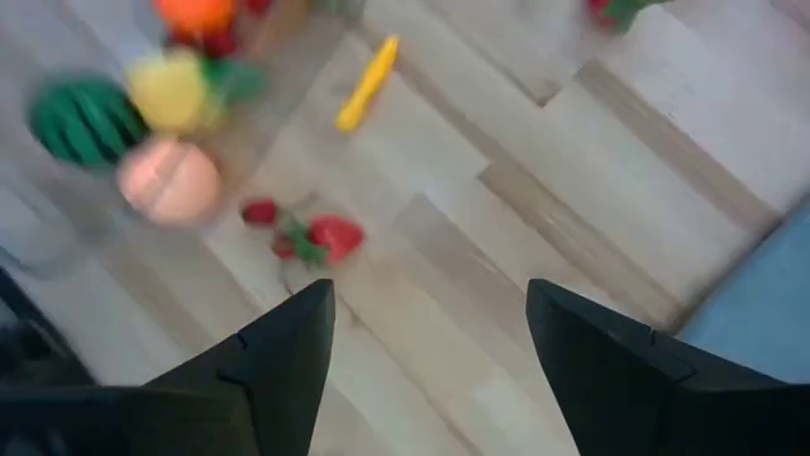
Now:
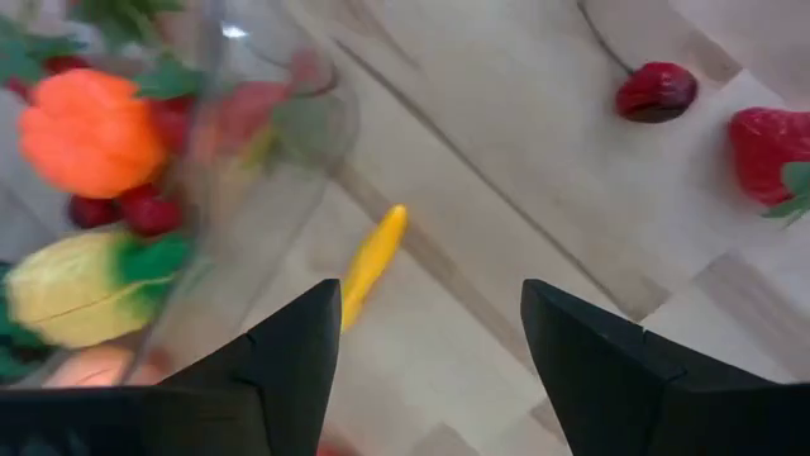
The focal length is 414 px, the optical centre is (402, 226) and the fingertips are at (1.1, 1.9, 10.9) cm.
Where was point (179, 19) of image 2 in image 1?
out of view
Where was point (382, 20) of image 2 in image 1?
out of view
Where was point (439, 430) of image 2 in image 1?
[415, 198]
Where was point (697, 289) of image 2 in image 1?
[576, 83]
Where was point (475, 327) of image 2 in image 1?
[441, 121]
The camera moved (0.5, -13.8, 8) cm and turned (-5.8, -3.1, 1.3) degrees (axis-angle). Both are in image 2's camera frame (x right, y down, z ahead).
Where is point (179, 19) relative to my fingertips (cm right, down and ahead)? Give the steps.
Match in image 1: out of view, so can't triangulate
Estimated depth ~ 18.8 cm
Right of the camera ~ -10.3 cm
Down from the camera ~ -9.5 cm
From the fingertips = (right, down, depth) - fingertips = (-10.3, -9.5, 18.8) - (1.1, 1.9, 10.9) = (-11.4, -11.4, 7.9) cm
Between the fingers? no
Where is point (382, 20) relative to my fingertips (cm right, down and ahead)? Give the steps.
Match in image 1: out of view, so can't triangulate
Estimated depth ~ 16.7 cm
Right of the camera = (x - centre x) * depth / focal length = (382 - 402) * 16.7 / 414 = -0.8 cm
Down from the camera = (y - centre y) * depth / focal length = (20 - 226) * 16.7 / 414 = -8.3 cm
From the fingertips = (right, down, depth) - fingertips = (-0.8, -8.3, 16.7) - (1.1, 1.9, 10.9) = (-1.9, -10.2, 5.8) cm
Between the fingers? no
